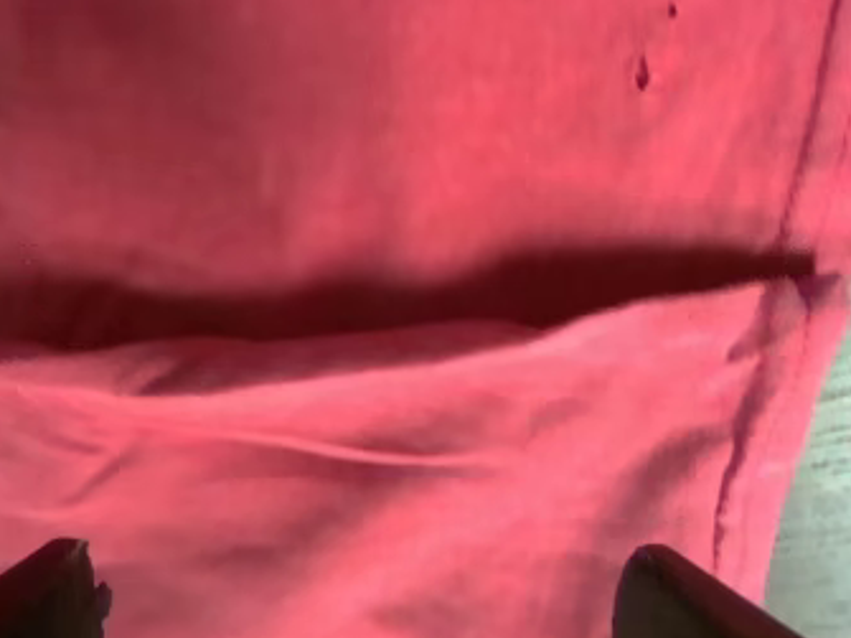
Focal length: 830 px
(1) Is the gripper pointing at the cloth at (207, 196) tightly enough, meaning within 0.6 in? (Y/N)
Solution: N
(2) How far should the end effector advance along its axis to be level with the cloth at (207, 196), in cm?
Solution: 8.2 cm
